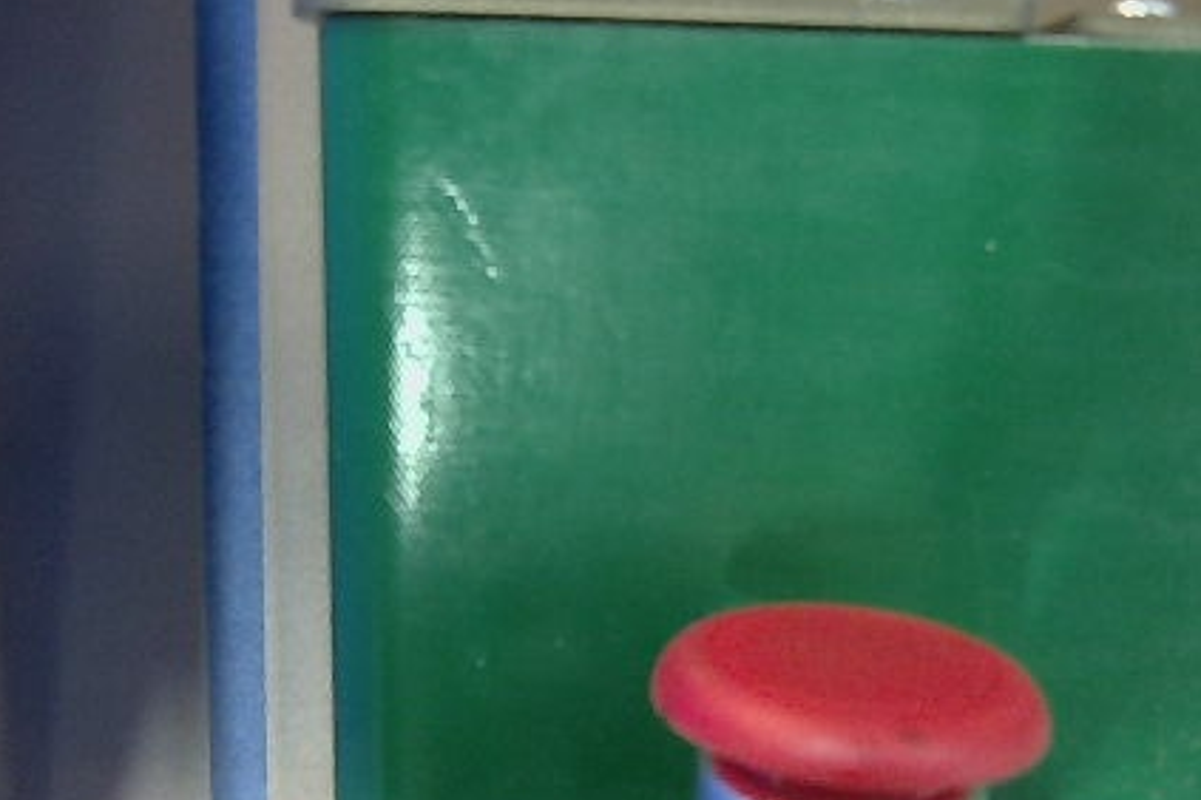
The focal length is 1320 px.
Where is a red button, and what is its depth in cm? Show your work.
Pixel: (841, 710)
Edge pixels: (662, 713), (1046, 713)
Apparent size = 1046 − 662 = 384 px
Actual size ≈ 3.9 cm
Distance = focal length × actual size ÷ apparent size = 1320 × 3.9 ÷ 384 = 13.4 cm
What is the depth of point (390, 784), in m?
0.165
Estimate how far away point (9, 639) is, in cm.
23.6
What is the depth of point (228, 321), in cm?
22.4
